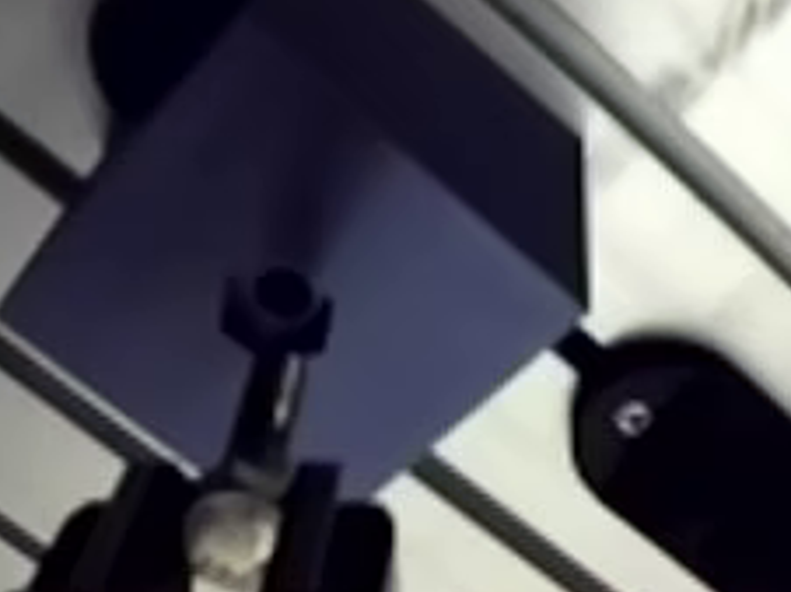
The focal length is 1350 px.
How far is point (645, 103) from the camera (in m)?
0.279
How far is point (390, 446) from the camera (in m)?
0.237
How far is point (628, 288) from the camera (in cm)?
29.7
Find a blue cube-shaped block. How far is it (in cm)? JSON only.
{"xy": [337, 152], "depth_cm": 20.8}
